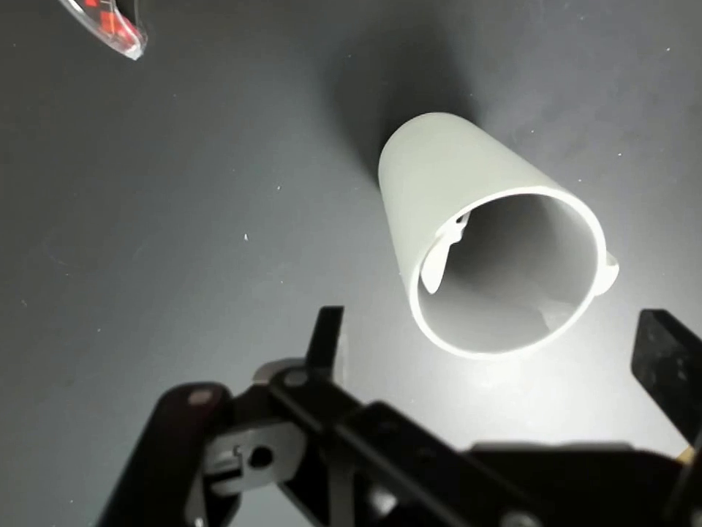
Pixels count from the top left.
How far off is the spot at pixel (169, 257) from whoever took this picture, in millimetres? That's 337 mm.
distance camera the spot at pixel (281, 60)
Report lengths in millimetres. Looks like 284 mm.
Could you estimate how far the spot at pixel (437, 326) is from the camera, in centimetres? That's 23.1 cm.
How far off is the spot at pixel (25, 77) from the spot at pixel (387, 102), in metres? I'd say 0.181 m.
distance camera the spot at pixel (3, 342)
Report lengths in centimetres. It's about 35.6 cm away.
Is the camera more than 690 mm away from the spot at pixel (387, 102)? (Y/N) N
